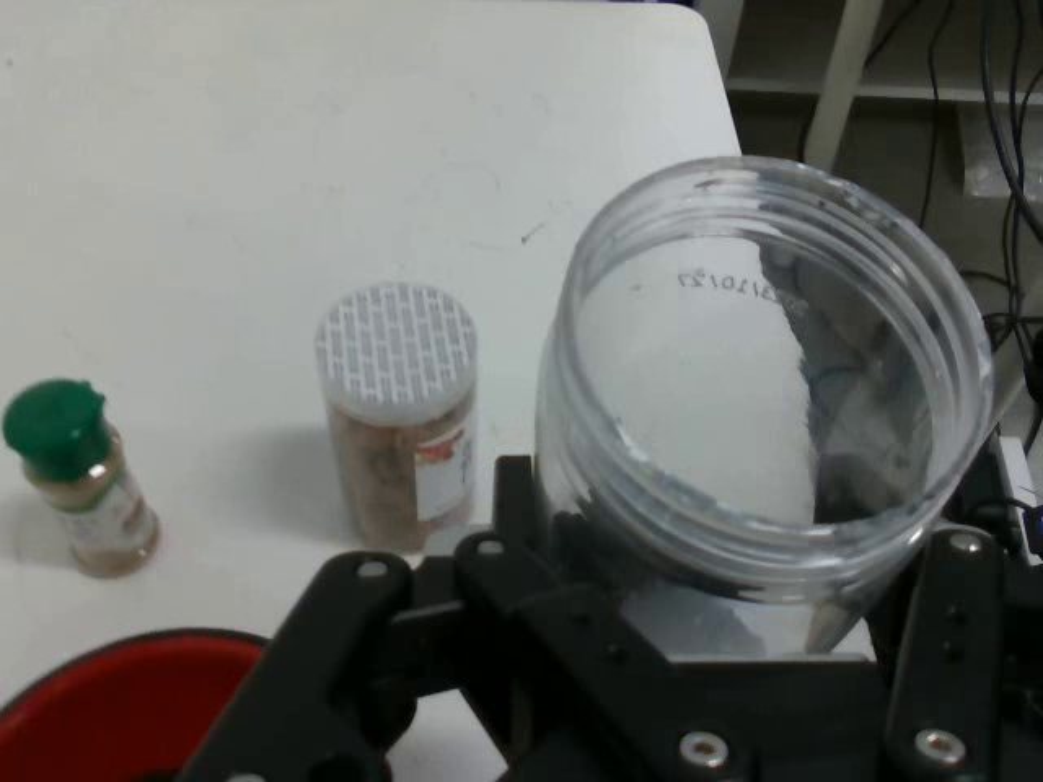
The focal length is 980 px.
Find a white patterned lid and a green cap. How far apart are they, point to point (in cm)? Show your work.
White patterned lid: at (400, 409), depth ~ 37.3 cm
Green cap: at (74, 473), depth ~ 38.9 cm
Gap across the image ~ 13.1 cm
Depth gap = 38.9 - 37.3 = 1.6 cm
Straight-line distance = sqrt(gap across the image**2 + depth gap**2) = sqrt(13.1**2 + 1.6**2) = 13.2 cm
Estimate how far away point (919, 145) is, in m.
1.53
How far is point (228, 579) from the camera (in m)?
0.45
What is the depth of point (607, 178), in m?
0.63
